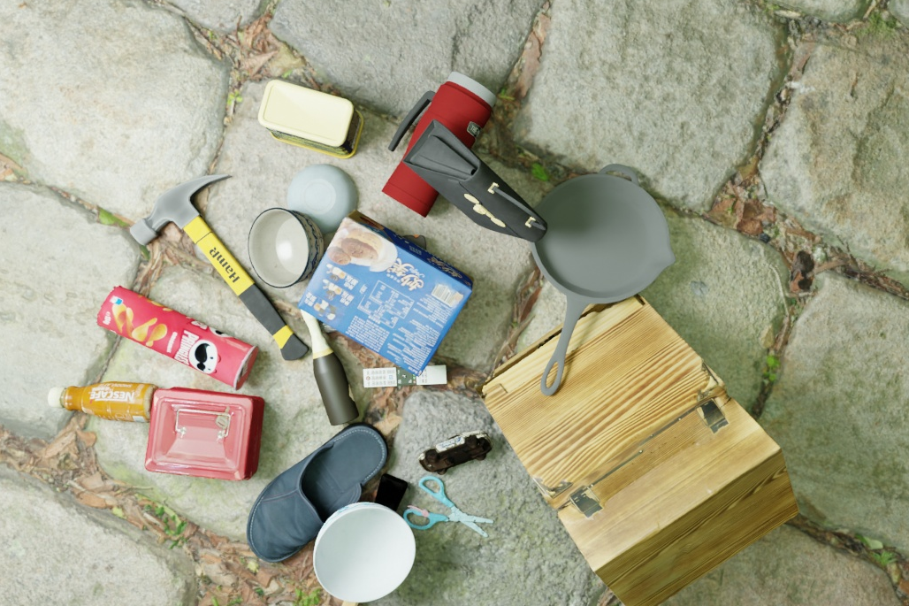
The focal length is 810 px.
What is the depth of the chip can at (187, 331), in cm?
121.3
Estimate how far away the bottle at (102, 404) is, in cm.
123.0
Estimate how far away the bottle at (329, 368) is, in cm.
120.7
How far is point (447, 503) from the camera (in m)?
1.214
